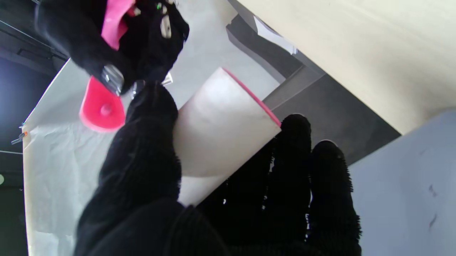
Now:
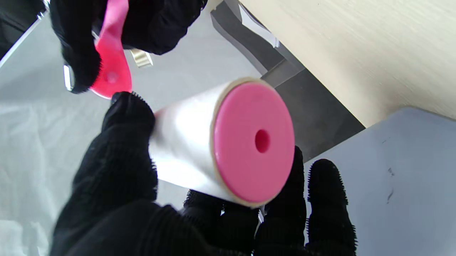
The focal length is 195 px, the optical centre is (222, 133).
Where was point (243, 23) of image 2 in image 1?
[258, 34]
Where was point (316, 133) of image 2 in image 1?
[343, 143]
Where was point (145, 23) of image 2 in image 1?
[136, 45]
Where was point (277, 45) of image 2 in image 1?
[294, 52]
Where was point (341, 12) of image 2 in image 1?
[355, 10]
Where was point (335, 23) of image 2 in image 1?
[351, 22]
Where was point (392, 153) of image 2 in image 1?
[433, 166]
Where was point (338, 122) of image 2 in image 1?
[369, 129]
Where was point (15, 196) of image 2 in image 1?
[54, 211]
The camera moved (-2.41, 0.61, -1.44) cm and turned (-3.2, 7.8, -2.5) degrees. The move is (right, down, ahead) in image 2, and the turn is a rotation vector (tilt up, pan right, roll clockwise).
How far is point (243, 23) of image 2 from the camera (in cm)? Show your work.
Match in image 1: (258, 34)
Lens distortion: small
Without the rotation = (258, 34) rotated by (3.2, -7.8, 2.5) degrees = (236, 23)
Disparity in x = 236 - 243 = -7 px, too small to triangulate
Depth ≈ 68.3 cm
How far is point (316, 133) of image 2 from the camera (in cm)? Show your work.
Match in image 1: (343, 143)
Lens distortion: small
Without the rotation = (343, 143) rotated by (3.2, -7.8, 2.5) degrees = (308, 136)
Disparity in x = 308 - 316 = -8 px, too small to triangulate
Depth ≈ 49.0 cm
